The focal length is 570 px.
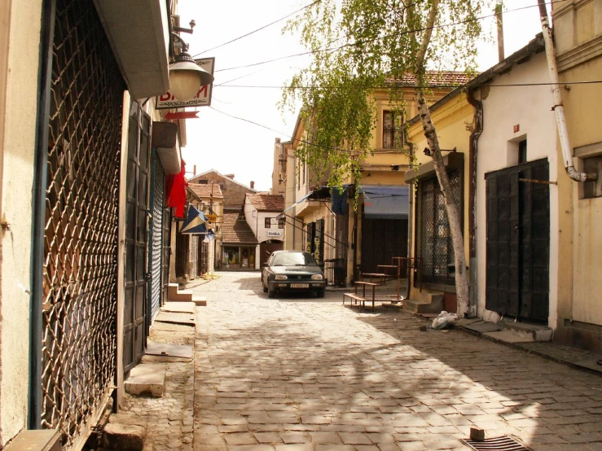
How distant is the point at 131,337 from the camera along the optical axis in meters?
5.98

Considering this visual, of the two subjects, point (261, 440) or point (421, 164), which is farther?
point (421, 164)

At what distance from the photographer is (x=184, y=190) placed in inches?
544

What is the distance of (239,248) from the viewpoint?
175 ft

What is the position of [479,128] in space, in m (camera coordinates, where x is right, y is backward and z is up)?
(3.56, -11.38, 1.94)

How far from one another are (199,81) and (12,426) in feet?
14.6

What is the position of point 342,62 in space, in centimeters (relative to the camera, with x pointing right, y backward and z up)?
(84, -1160, 332)

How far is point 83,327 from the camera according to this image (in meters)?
3.60

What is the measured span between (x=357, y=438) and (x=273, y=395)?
59.9 inches

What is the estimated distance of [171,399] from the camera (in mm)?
5539

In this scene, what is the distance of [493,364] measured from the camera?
7.61 m

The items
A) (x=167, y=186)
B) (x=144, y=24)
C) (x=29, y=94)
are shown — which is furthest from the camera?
(x=167, y=186)

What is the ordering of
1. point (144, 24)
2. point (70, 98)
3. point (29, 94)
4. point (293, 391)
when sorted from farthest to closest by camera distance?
point (293, 391) > point (144, 24) > point (70, 98) > point (29, 94)

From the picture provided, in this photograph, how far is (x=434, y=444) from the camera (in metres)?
4.41

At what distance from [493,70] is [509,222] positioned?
2.82 metres

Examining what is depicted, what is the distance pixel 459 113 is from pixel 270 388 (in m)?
8.46

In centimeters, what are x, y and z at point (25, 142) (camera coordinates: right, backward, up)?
(-107, -223, 32)

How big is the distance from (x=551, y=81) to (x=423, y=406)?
5.63 metres

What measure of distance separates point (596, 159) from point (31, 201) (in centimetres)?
775

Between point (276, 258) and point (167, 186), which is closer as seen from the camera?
point (167, 186)

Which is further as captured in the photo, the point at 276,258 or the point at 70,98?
the point at 276,258

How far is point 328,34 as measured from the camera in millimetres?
11594

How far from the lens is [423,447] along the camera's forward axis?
435cm
